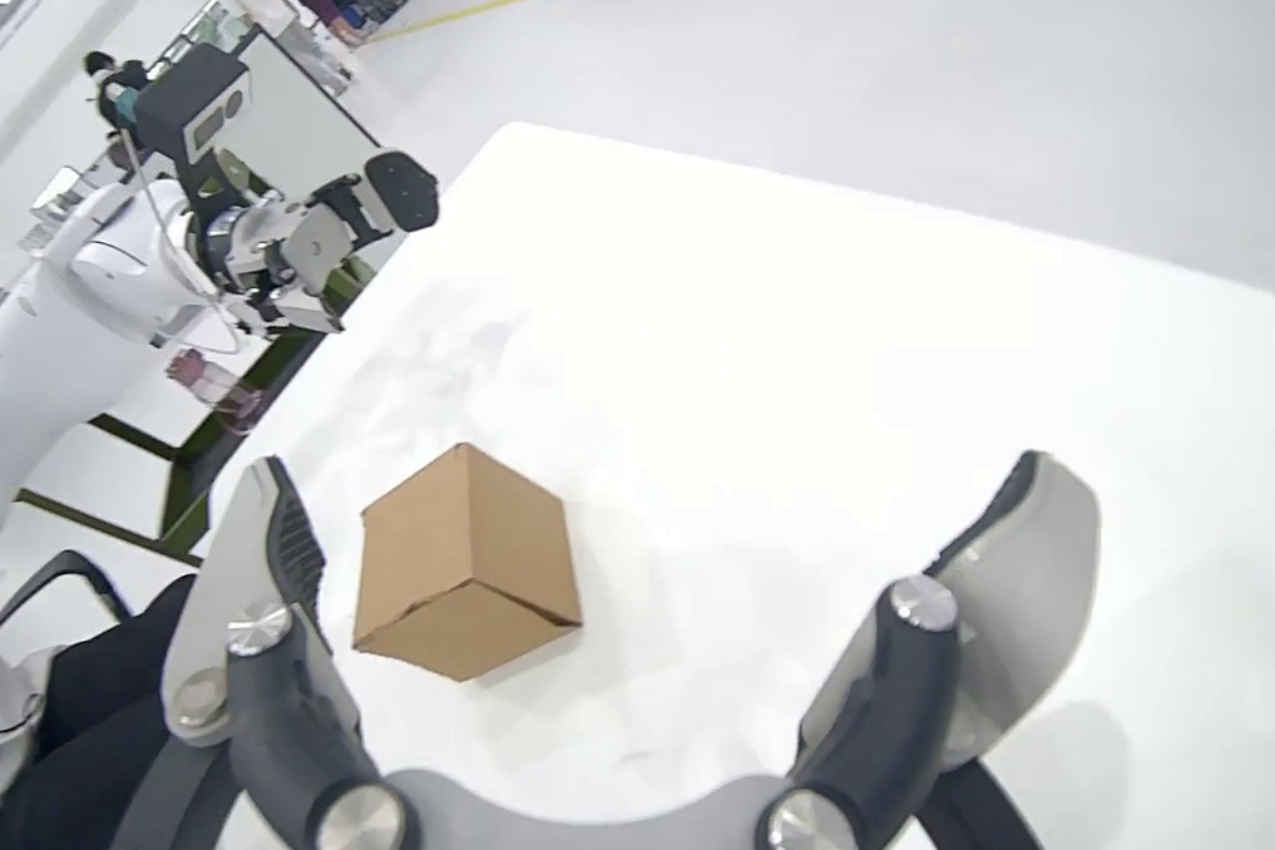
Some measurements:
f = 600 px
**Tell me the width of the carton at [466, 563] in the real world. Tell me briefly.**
My estimate is 110 millimetres.

